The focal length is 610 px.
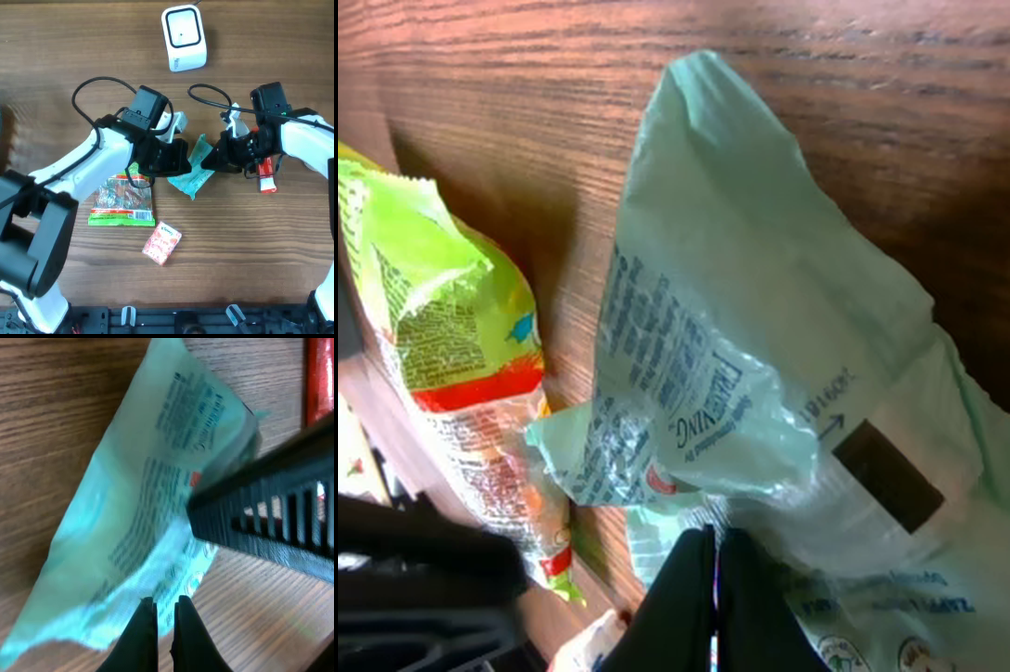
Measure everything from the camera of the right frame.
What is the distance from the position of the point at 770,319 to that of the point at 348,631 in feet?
0.283

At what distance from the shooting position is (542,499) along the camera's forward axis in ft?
0.712

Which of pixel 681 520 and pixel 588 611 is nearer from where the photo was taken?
pixel 681 520

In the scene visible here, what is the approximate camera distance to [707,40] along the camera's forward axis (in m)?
0.099

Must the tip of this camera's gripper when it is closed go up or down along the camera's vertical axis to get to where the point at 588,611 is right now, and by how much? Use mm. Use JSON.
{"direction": "down", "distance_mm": 87}

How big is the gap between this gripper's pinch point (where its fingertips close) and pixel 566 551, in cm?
15.0

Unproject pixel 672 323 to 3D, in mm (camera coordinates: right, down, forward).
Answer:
(0, -1, 75)

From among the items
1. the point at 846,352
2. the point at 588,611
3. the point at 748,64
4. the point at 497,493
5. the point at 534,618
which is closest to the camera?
the point at 846,352

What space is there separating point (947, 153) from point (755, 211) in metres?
0.026

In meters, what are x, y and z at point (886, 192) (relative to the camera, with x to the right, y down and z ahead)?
(0.029, -0.020, 0.082)

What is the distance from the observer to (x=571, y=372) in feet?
0.623

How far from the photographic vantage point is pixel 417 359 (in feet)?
0.622

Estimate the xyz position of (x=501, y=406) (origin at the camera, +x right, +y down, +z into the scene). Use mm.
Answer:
(-56, 23, 203)

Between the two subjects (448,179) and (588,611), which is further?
(588,611)

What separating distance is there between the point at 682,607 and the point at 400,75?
217 millimetres

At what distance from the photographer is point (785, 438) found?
2.66 inches

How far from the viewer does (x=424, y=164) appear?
9.07 inches

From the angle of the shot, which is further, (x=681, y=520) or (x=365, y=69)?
(x=365, y=69)

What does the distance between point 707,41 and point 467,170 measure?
0.124 metres

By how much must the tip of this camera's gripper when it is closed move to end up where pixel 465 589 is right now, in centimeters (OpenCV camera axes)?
(-4.1, 0.8, 1.0)

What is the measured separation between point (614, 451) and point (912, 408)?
49 millimetres

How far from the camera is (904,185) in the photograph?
0.080 metres

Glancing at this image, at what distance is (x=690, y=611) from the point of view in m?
0.066

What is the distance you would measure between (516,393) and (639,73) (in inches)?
4.76

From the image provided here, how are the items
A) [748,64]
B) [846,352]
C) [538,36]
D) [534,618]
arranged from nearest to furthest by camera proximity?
[846,352], [748,64], [538,36], [534,618]

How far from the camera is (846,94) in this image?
0.267ft

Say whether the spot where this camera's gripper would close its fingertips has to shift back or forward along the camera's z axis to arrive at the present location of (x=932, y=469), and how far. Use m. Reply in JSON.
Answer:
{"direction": "back", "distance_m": 0.029}
